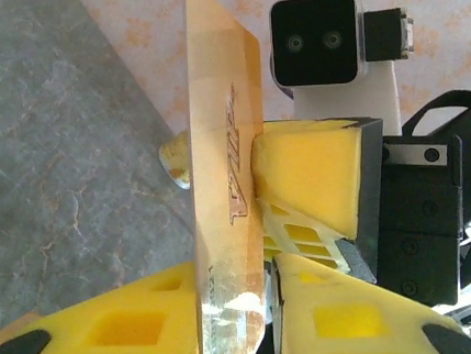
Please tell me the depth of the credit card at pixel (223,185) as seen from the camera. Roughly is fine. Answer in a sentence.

From the lens, the credit card at pixel (223,185) is about 92 millimetres away.

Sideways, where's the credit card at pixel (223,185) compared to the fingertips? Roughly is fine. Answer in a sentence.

The left/right displacement of the credit card at pixel (223,185) relative to the tool tip is 5 millimetres to the left.

